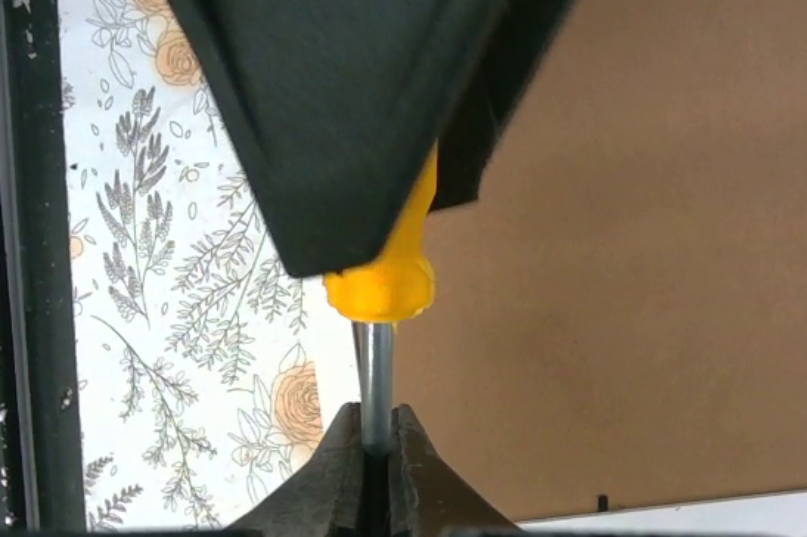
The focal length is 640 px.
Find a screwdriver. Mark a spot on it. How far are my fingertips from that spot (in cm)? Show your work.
Where the fingertips would meet: pixel (377, 418), depth ≈ 14.9 cm
Screwdriver: pixel (381, 291), depth ≈ 9.3 cm
Ahead = object depth - fingertip depth = 9.3 - 14.9 = -5.6 cm
Right of the fingertips ≈ 0.1 cm
Down from the fingertips ≈ -2.5 cm
Straight-line distance = √(ahead² + right² + down²) = √((-5.6)² + 0.1² + (-2.5)²) = 6.1 cm
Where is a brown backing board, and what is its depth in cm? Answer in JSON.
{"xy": [707, 332], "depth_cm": 25.3}
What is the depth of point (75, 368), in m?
0.302
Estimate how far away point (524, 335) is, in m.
0.260
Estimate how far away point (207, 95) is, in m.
0.297
